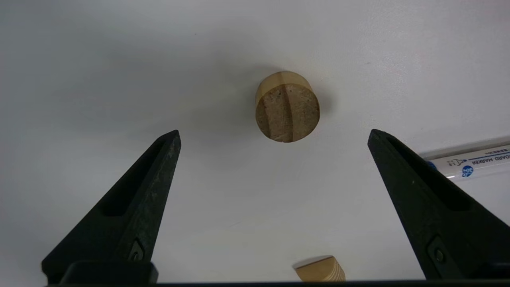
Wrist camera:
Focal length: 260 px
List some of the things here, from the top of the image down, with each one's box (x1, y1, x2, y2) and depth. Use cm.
wooden block: [256, 71, 320, 142], 12.6 cm
wooden block: [296, 256, 345, 282], 21.3 cm

